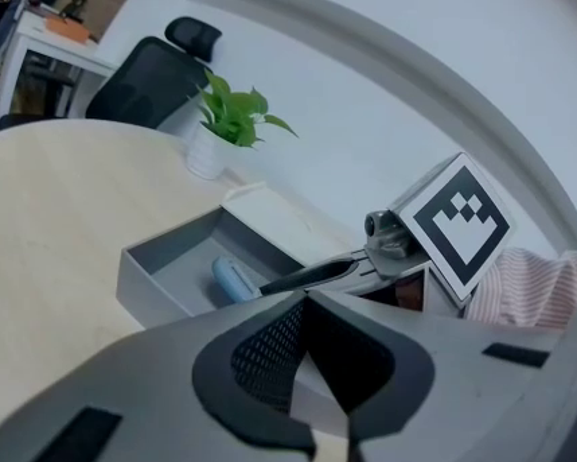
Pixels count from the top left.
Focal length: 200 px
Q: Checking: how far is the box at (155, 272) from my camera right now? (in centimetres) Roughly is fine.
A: Approximately 18 centimetres.
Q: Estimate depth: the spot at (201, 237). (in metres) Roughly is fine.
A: I'd say 0.23 metres.
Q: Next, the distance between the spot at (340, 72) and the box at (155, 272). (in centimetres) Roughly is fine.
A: approx 96 centimetres
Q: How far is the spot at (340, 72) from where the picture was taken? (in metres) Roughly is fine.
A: The spot at (340, 72) sits about 0.70 metres away.
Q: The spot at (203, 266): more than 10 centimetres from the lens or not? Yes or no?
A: yes
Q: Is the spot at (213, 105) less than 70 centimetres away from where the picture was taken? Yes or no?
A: yes
